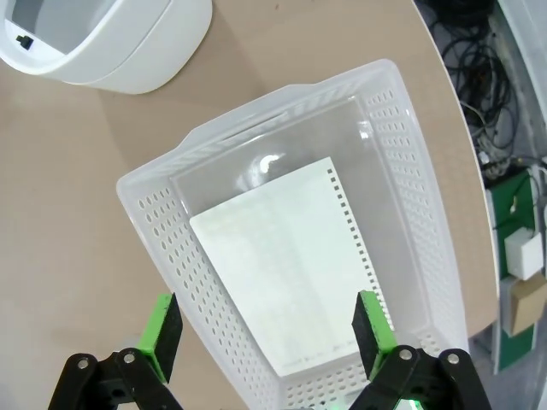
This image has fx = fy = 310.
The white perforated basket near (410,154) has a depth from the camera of 0.209m.
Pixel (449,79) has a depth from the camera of 0.245m.
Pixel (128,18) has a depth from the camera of 0.132m.
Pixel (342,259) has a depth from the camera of 0.289m.
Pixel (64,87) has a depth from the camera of 0.257m.
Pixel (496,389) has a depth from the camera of 1.373m.
